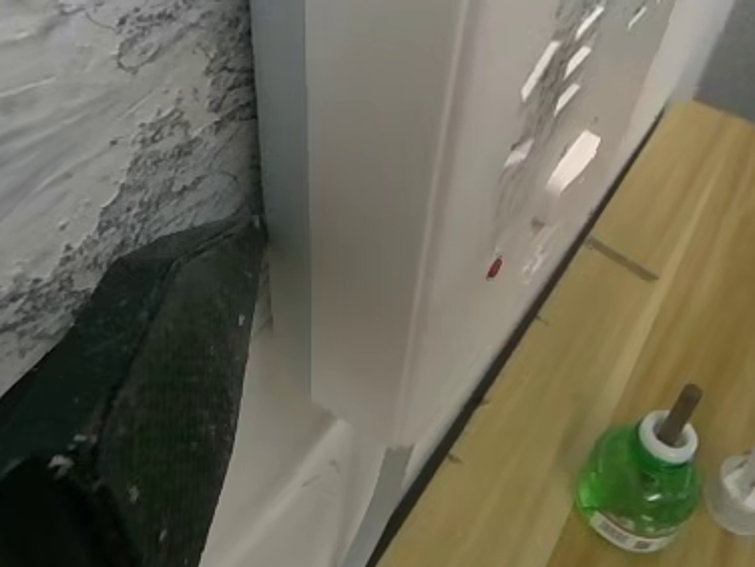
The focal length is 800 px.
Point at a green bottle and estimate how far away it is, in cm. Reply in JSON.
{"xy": [639, 483], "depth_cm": 29.0}
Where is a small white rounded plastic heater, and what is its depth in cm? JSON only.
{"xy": [741, 499], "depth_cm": 30.7}
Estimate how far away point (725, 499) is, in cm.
31.2
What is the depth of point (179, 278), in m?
0.08
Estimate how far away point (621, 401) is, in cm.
35.9
